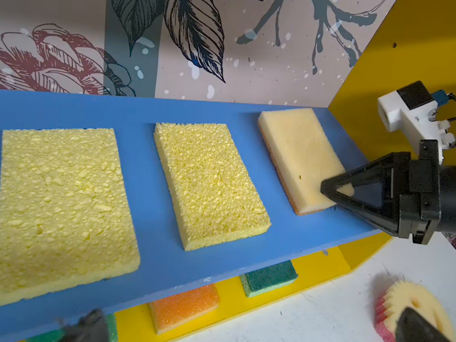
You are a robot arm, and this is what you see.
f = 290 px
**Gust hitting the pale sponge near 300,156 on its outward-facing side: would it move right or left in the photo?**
left

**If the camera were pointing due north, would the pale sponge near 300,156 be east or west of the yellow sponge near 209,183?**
east

